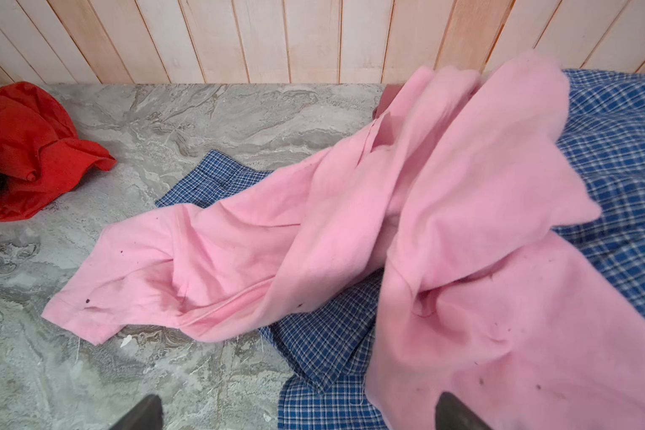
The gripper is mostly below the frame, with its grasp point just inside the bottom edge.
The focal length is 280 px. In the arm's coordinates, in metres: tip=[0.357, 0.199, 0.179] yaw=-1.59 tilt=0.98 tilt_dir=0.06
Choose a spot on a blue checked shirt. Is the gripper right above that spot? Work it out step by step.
Blue checked shirt: at (333, 429)
Spot straight below the gripper: (318, 412)
Error right in the picture ≈ 0.010 m
Error up in the picture ≈ -0.010 m
Picture right, in the arm's axes = (cos(yaw), sin(yaw)) = (cos(-1.59), sin(-1.59)) = (-0.019, -1.000)
Picture up, in the arm's axes = (-sin(yaw), cos(yaw)) = (1.000, -0.019)
Move = error right × picture right + error up × picture up = 0.010 × (-0.019, -1.000) + (-0.010) × (1.000, -0.019) = (-0.010, -0.010) m
Target = tip + move = (0.357, 0.199) + (-0.010, -0.010) = (0.347, 0.189) m
Distance to move = √((-0.010)² + (-0.010)²) = 0.014 m
Lined up (within 0.02 m)? 0.014 < 0.02, so yes
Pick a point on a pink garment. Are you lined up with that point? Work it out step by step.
Pink garment: at (459, 210)
Spot straight below the gripper: (318, 412)
Error right in the picture ≈ 0.077 m
Error up in the picture ≈ 0.077 m
Picture right, in the arm's axes = (cos(yaw), sin(yaw)) = (cos(-1.59), sin(-1.59)) = (-0.019, -1.000)
Picture up, in the arm's axes = (-sin(yaw), cos(yaw)) = (1.000, -0.019)
Move = error right × picture right + error up × picture up = 0.077 × (-0.019, -1.000) + 0.077 × (1.000, -0.019) = (0.076, -0.078) m
Target = tip + move = (0.357, 0.199) + (0.076, -0.078) = (0.433, 0.121) m
Distance to move = √(0.076² + (-0.078)²) = 0.109 m
Lined up (within 0.02 m)? 0.109 ≥ 0.02, so no
